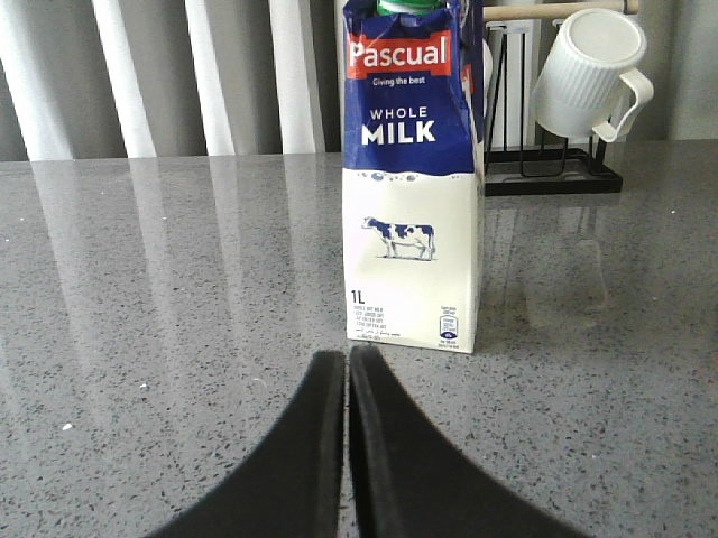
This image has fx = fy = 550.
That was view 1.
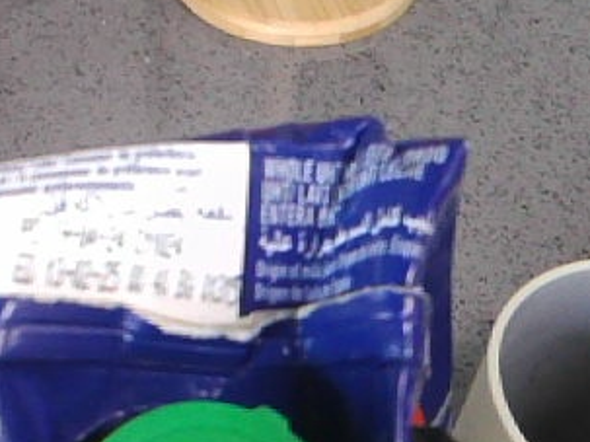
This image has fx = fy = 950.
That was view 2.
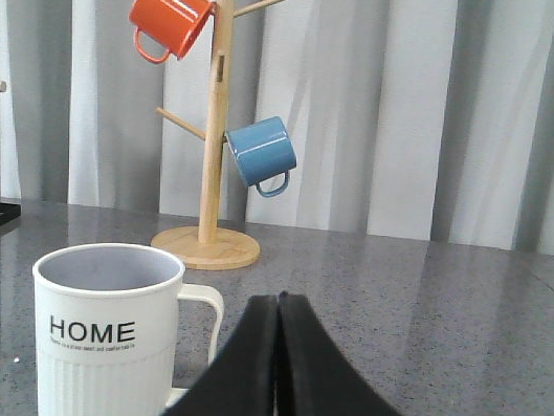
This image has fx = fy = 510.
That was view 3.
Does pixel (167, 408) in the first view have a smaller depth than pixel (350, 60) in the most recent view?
Yes.
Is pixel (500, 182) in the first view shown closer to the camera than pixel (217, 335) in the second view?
No.
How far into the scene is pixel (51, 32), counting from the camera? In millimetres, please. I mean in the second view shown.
475mm.
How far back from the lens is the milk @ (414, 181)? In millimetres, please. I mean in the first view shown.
273mm.
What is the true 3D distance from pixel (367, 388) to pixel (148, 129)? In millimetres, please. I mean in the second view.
352mm.
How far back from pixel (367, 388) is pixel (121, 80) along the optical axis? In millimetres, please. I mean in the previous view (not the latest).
359mm.
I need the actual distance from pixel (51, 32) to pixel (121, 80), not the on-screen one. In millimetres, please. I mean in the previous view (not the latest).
51mm.
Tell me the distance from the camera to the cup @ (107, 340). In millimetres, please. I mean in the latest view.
271mm.
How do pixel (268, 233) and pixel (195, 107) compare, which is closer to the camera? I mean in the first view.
Pixel (268, 233).
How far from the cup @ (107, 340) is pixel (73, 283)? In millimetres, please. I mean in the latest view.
70mm.
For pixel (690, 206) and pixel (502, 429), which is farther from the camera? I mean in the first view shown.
Pixel (690, 206).
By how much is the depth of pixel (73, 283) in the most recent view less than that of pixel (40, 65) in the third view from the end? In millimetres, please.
429mm.
